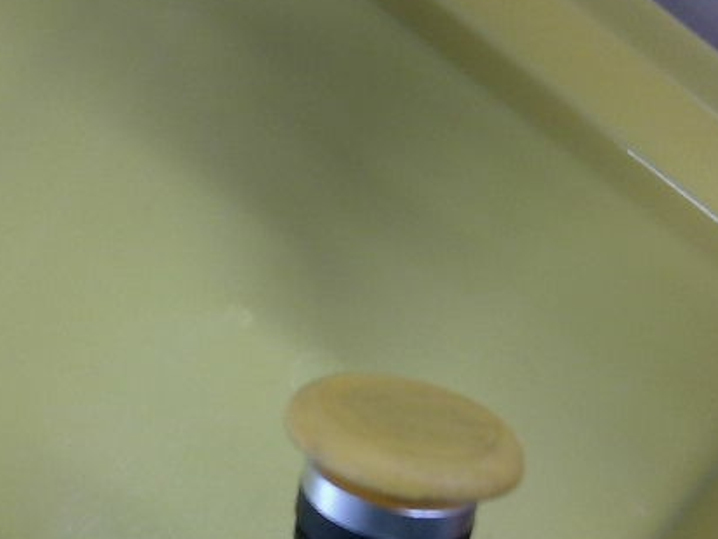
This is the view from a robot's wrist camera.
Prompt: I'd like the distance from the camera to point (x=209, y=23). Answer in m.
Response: It's 0.237 metres away.

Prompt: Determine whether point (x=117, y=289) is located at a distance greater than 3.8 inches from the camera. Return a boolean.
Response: true

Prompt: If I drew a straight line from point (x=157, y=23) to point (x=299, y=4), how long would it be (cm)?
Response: ~4.2 centimetres

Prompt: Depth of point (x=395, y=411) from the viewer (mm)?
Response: Its depth is about 158 millimetres.

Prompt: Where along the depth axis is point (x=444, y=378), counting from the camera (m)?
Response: 0.243 metres from the camera.

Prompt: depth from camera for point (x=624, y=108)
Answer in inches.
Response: The depth is 9.3 inches.

